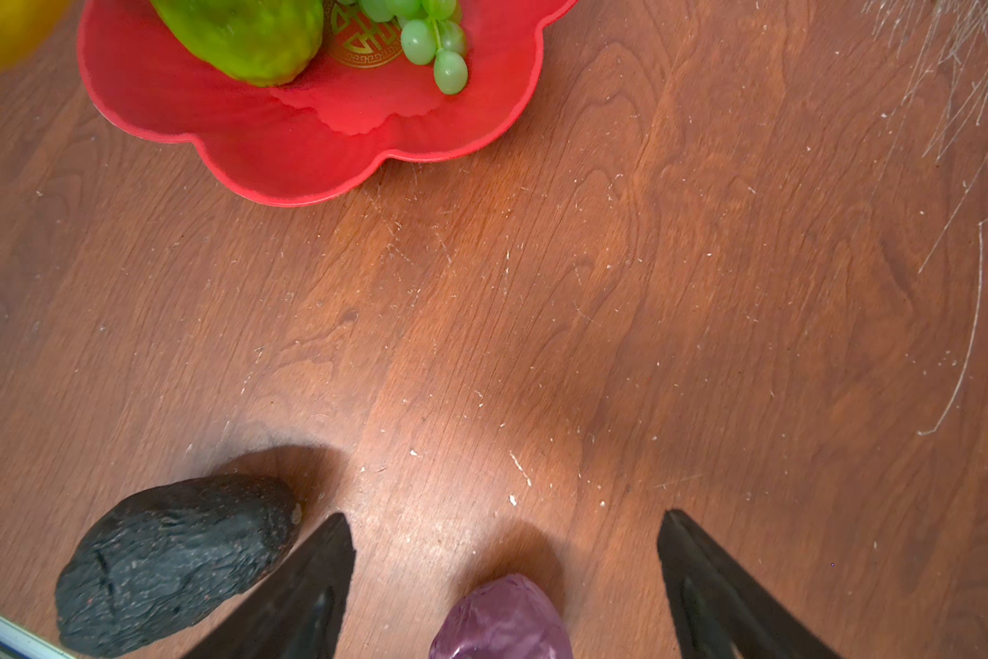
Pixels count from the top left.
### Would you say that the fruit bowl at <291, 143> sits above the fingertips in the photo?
yes

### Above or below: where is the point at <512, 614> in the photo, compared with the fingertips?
below

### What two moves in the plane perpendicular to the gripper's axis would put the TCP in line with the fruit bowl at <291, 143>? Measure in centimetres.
11.5 to the left, 7.8 up

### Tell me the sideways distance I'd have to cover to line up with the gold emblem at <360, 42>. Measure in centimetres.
8.4 to the left

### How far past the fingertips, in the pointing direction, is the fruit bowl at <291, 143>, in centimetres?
16.1

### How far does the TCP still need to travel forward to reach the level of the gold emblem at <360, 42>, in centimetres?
20.5

